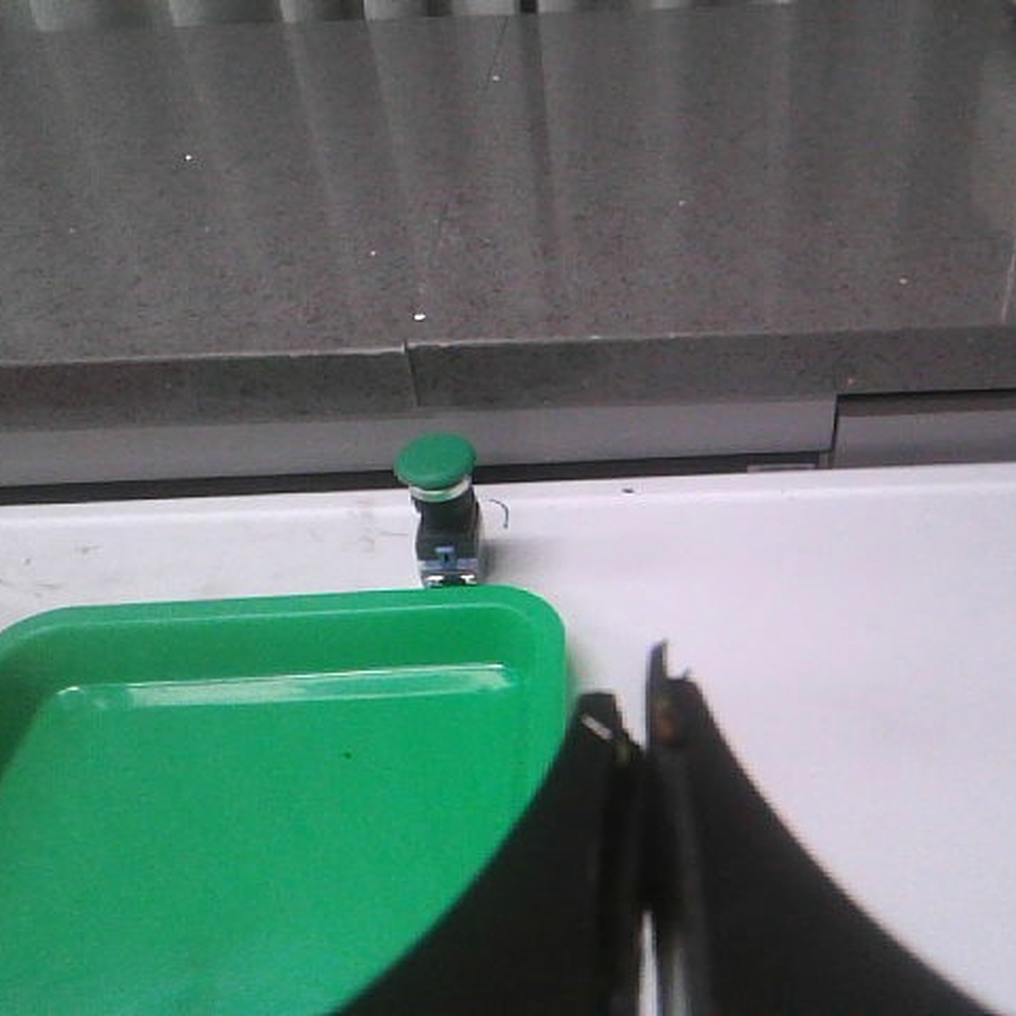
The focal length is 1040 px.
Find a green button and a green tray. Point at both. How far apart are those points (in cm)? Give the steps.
Green button: pixel (443, 502), depth ~ 49.0 cm
Green tray: pixel (248, 828), depth ~ 41.7 cm
Difference in the image plane ~ 14.3 cm
Depth difference = 49.0 - 41.7 = 7.3 cm
Distance = sqrt(difference in the image plane**2 + depth difference**2) = sqrt(14.3**2 + 7.3**2) = 16.1 cm
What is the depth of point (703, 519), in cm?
56.4
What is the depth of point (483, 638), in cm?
47.8
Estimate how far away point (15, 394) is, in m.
0.541
